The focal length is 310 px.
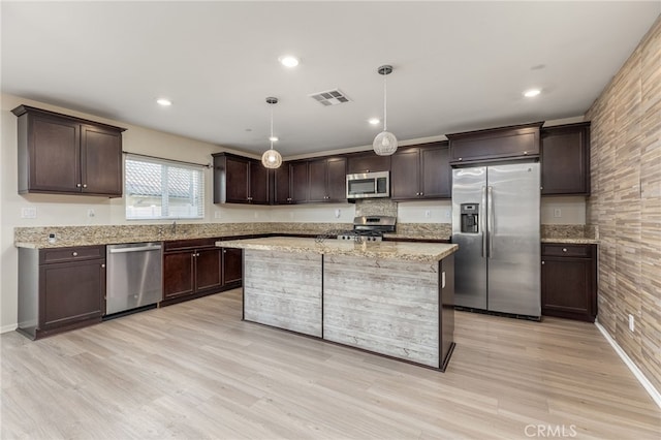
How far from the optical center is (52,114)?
3291 mm

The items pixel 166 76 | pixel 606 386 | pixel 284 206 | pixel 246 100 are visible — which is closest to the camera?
pixel 606 386

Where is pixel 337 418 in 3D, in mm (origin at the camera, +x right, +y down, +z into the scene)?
(40, 1184, 1854)

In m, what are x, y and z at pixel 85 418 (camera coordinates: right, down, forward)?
(-1.46, 1.19, 1.86)

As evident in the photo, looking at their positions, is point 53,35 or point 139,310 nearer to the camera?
point 53,35

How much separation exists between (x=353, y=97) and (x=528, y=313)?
3.20 meters

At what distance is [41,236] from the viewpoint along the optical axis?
3484 mm

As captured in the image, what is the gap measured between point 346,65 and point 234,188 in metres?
3.44

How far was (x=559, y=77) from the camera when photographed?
2854 mm

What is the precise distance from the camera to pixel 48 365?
8.25 feet

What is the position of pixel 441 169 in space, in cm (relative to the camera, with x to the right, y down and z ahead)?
(165, -74, 462)

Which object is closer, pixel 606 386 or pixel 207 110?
pixel 606 386

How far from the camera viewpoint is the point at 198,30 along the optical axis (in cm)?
214

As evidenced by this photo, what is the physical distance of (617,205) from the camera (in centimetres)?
281

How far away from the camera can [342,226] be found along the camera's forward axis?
5863 millimetres

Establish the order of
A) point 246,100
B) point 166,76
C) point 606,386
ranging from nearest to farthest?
point 606,386 → point 166,76 → point 246,100

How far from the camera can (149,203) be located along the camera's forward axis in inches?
177

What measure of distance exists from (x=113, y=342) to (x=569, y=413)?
12.1 feet

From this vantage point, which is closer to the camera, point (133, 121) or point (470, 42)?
point (470, 42)

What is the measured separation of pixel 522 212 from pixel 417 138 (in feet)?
6.71

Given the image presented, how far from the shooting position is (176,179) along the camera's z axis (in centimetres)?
487

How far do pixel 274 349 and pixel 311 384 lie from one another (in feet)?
2.27

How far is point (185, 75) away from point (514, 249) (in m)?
4.02
